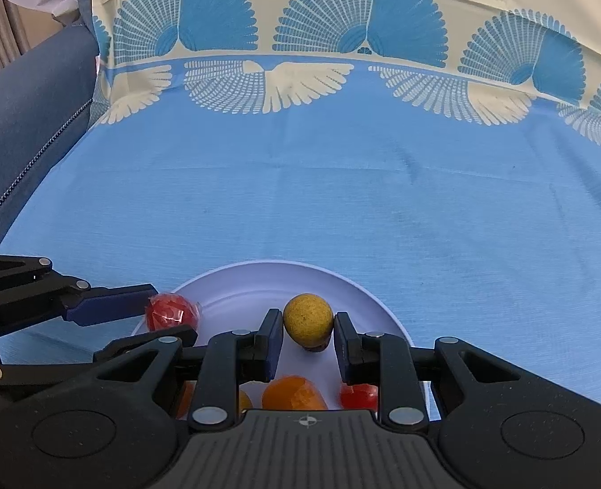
Depth to the yellow round fruit at 308,319, please. Roughly is fine.
136 mm
Need the farther of the point at 325,240 and the small red fruit at 359,395 from the camera.
the point at 325,240
distance from camera to the point at 526,268? Roughly is fine.
244 mm
Determine whether the point at 422,73 or the point at 564,180 is closer to the camera.
the point at 564,180
Please tell me the depth of the point at 471,251 as seen from the camera. Roughly is fine.
260 mm
For the log: distance between the small red fruit at 359,395 and the yellow round fruit at 308,319? Roughly is fine.
76 mm
How far is the point at 312,121 from me, looking through this camera? Roughly is fine.
389 mm
What's the spatial distance between the point at 471,251 and the point at 526,268? Roughly is fine.
57 mm
